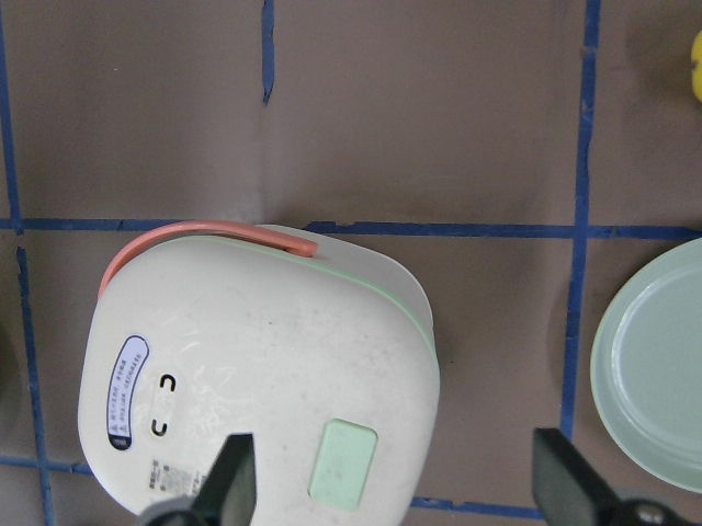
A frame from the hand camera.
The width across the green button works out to 2.5 centimeters.
